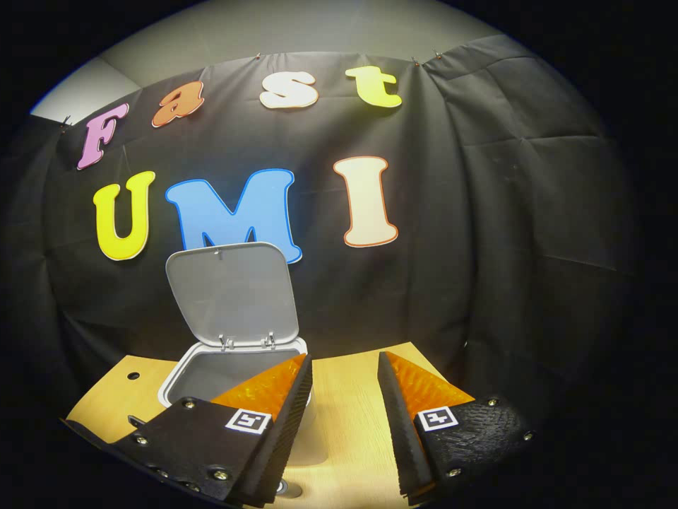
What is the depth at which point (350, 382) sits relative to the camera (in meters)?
0.549

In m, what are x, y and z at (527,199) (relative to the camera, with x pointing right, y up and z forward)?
(0.569, 0.197, 0.496)

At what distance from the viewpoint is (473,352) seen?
0.688 metres

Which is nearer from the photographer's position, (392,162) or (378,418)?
(378,418)

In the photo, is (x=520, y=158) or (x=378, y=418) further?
(x=520, y=158)

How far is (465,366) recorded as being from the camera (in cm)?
71.4

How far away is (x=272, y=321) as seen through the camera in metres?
0.329

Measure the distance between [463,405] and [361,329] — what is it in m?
0.661

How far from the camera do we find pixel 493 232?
0.621 meters

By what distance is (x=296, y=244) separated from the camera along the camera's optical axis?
1.961 ft

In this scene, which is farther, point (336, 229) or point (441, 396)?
point (336, 229)

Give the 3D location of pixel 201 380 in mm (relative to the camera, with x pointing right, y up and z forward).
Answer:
(-236, -239, 275)

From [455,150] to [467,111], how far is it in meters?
0.217

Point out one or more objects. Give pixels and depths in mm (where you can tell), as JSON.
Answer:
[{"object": "black cloth wall", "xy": [499, 233], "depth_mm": 600}, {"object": "pale wall", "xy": [294, 32]}]

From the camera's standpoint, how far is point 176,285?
11.02 inches

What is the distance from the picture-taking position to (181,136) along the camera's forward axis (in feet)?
1.541

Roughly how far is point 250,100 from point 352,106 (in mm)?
328

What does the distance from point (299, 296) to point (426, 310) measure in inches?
17.03
